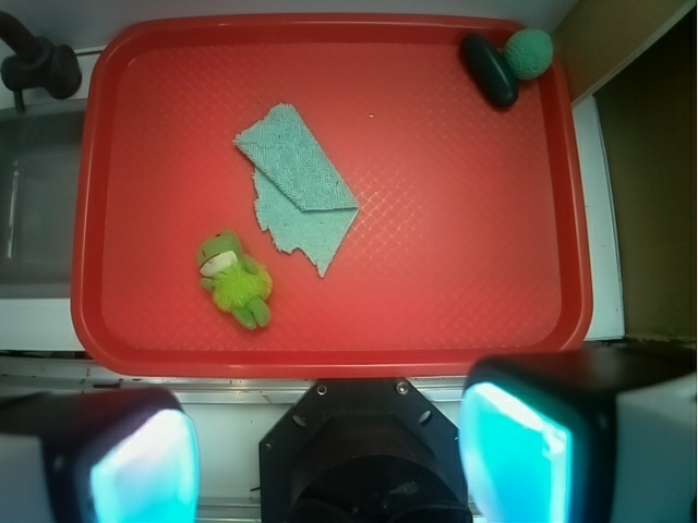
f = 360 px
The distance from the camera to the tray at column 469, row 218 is 11.3in.
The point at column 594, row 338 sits 11.1in from the camera.
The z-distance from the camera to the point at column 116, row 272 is 11.1in.
